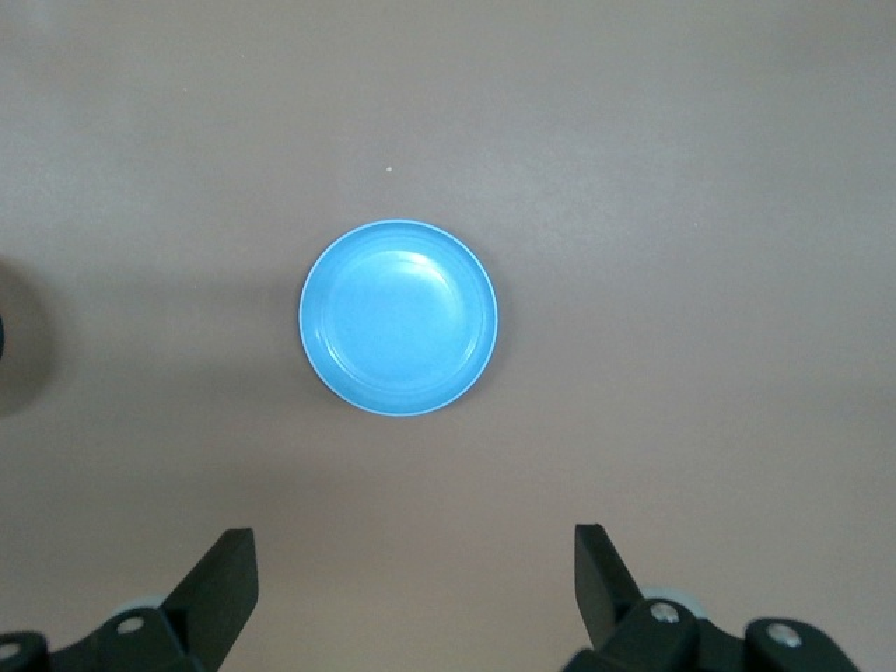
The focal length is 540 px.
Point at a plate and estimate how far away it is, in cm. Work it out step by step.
Pixel: (396, 304)
Edge pixels: (298, 317), (497, 317)
Span in the image = 497 - 298 = 199 px
True span ≈ 20.0 cm
Distance from the camera = focal length * true span / span in the image = 540 * 20.0 / 199 = 54.3 cm
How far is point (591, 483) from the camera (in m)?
0.596
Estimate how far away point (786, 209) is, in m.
0.551
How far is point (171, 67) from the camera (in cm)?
52.3
